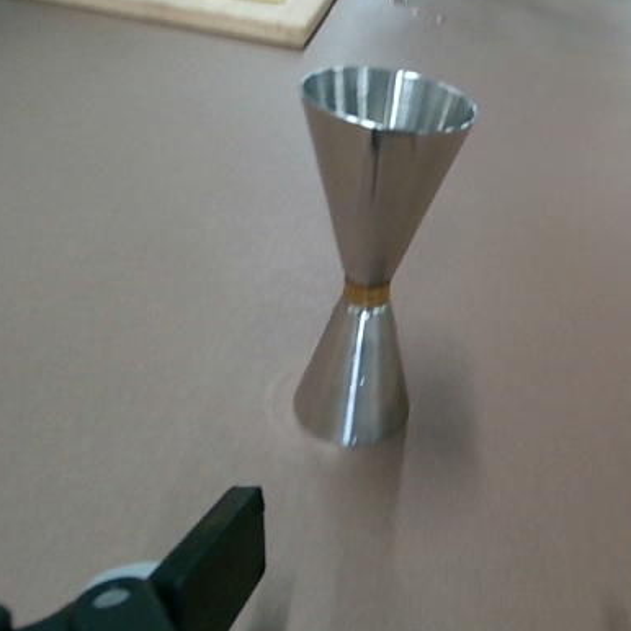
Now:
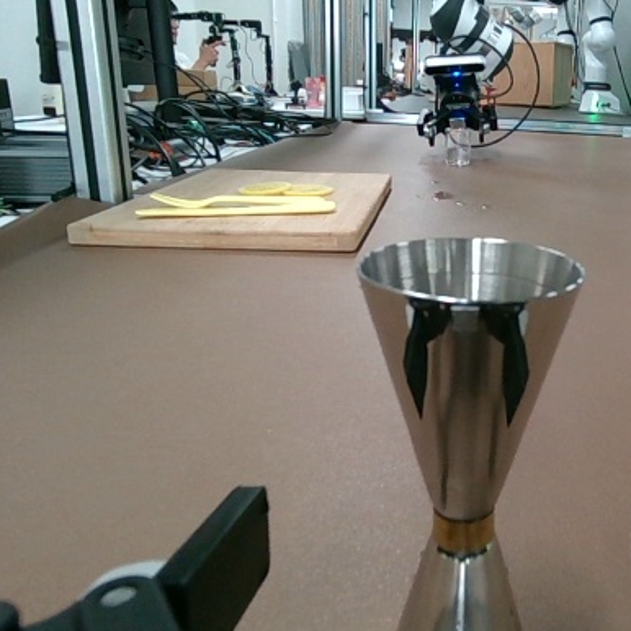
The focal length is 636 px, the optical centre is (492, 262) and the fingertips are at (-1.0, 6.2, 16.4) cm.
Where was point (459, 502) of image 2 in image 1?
[363, 268]
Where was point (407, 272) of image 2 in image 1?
[340, 92]
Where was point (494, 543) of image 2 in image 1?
[388, 305]
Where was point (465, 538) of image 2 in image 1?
[367, 300]
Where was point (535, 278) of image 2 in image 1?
[441, 113]
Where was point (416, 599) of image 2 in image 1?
[326, 339]
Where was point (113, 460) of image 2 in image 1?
[71, 215]
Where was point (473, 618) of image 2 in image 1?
[367, 353]
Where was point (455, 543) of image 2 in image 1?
[359, 303]
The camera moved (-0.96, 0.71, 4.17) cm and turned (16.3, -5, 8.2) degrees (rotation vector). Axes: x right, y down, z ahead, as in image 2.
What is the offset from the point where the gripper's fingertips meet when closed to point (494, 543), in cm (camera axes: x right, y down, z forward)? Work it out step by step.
Same point in image 1: (388, 305)
Lens distortion: small
Corrected for the turn = (388, 305) rotated by (-16.3, 5, -8.2) degrees = (461, 505)
Parallax in y = 505 − 543 = -38 px
Pixels from centre = 505 − 262 = 243 px
Depth = (focal length × move down − pixels from centre × move ahead) ÷ parallax = (636 × 0.71 − 243 × 4.17) ÷ (-38) = (451.56 − 1013.31) ÷ (-38) = -561.75 ÷ (-38) = 14.8 cm
Right of the camera = (x − centre x) × depth ÷ focal length = (494 − 492) × 14.8 ÷ 636 = 0.0 cm
Down from the camera = (y − centre y) × depth ÷ focal length = (543 − 262) × 14.8 ÷ 636 = 6.5 cm
Offset = (right, down, depth) − fingertips = (0.0, 6.5, 14.8) − (-1.0, 6.2, 16.4) = (1.0, 0.3, -1.6) cm
Between the fingers? yes
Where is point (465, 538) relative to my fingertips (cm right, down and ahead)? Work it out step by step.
Same point in image 1: (367, 300)
Lens distortion: small
Corrected for the turn = (367, 300) rotated by (-16.3, 5, -8.2) degrees = (438, 502)
Parallax in y = 502 − 538 = -36 px
Pixels from centre = 502 − 262 = 240 px
Depth = (focal length × move down − pixels from centre × move ahead) ÷ parallax = (636 × 0.71 − 240 × 4.17) ÷ (-36) = (451.56 − 1000.8) ÷ (-36) = -549.24 ÷ (-36) = 15.3 cm
Right of the camera = (x − centre x) × depth ÷ focal length = (465 − 492) × 15.3 ÷ 636 = -0.6 cm
Down from the camera = (y − centre y) × depth ÷ focal length = (538 − 262) × 15.3 ÷ 636 = 6.6 cm
Offset = (right, down, depth) − fingertips = (-0.6, 6.6, 15.3) − (-1.0, 6.2, 16.4) = (0.4, 0.4, -1.1) cm
Between the fingers? yes
